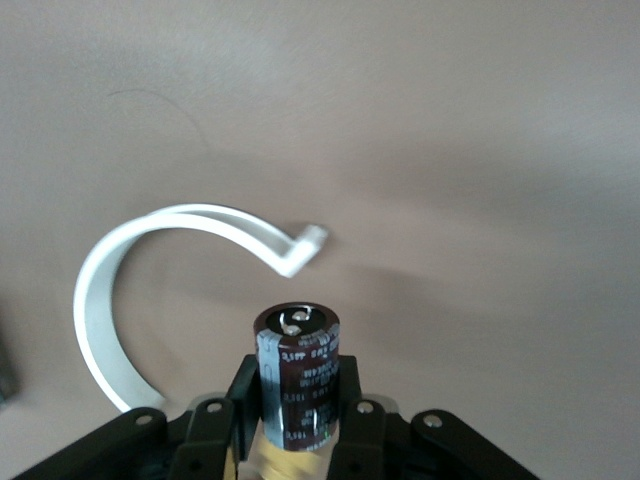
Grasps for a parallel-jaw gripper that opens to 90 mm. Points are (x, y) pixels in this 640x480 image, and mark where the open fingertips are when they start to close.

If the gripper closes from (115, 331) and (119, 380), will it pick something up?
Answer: No

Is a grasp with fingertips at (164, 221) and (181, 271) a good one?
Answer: No

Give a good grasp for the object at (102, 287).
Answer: [[105, 219], [147, 256]]

